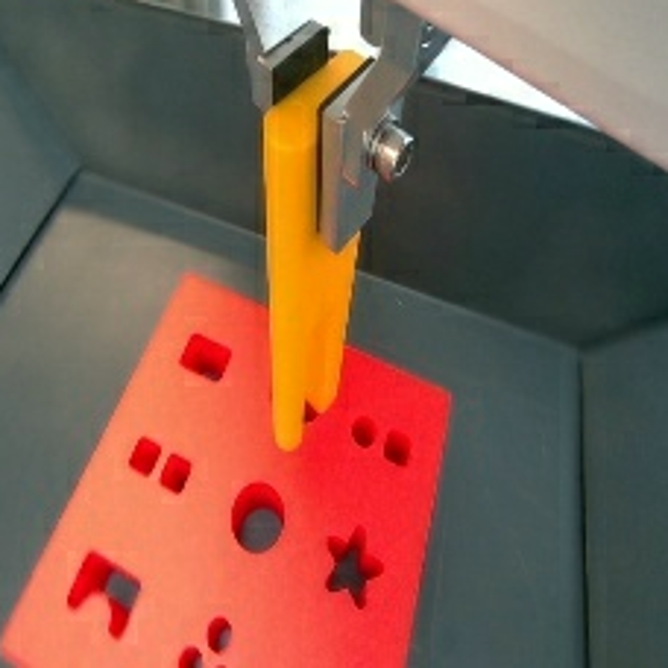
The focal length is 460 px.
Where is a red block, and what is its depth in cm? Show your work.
Position in the image: (188, 540)
Edges: (90, 463), (410, 609)
Size in the image = √((410 - 90)² + (609 - 463)²) = 352 px
Actual size ≈ 22.7 cm
Depth = focal length · actual size / size in the image = 460 · 22.7 / 352 = 29.7 cm
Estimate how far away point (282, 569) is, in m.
0.294
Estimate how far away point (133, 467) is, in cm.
32.7
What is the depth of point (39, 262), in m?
0.458
